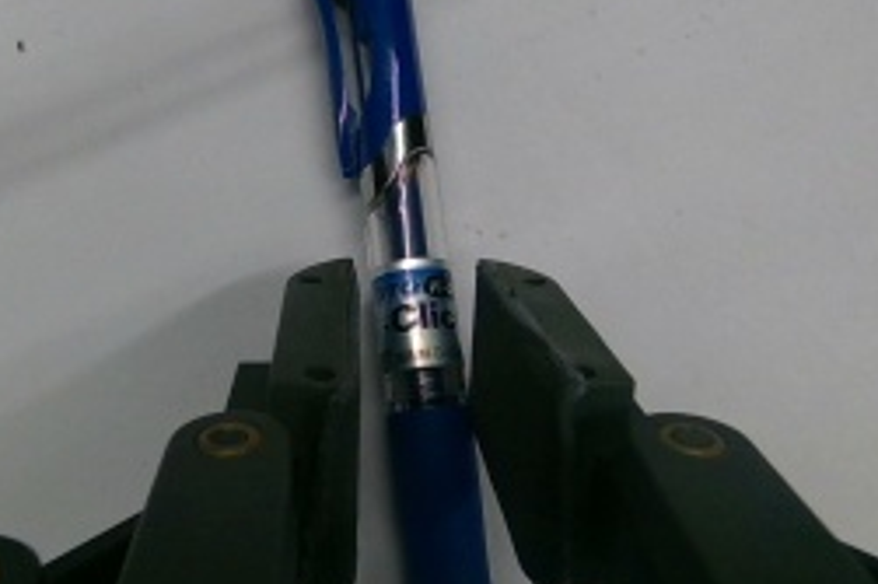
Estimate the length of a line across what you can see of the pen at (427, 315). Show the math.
Real size: about 1.0 cm
Edge pixels: (377, 322), (457, 311)
Size in the image = sqrt((457 - 377)^2 + (322 - 311)^2) = 81 px
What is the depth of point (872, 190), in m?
0.133
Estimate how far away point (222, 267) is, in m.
0.111
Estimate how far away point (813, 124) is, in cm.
13.4
